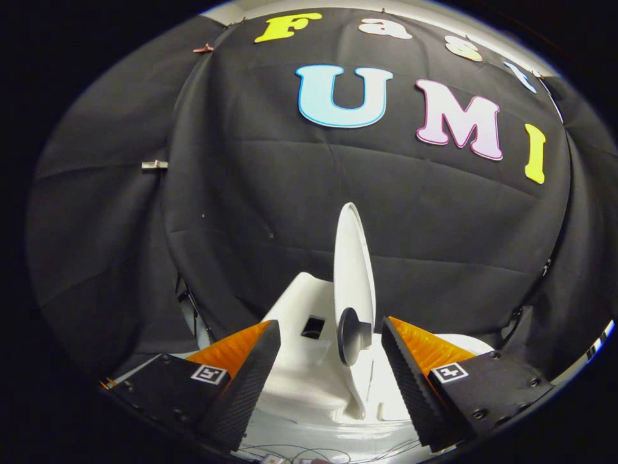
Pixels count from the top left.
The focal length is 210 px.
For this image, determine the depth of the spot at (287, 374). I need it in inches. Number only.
9.5
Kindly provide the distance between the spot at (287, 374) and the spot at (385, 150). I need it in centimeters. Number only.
70.8
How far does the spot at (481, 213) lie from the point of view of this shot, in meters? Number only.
0.583
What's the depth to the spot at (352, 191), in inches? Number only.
25.8
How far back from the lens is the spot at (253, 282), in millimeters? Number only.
822
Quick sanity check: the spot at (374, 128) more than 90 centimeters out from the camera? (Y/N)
N
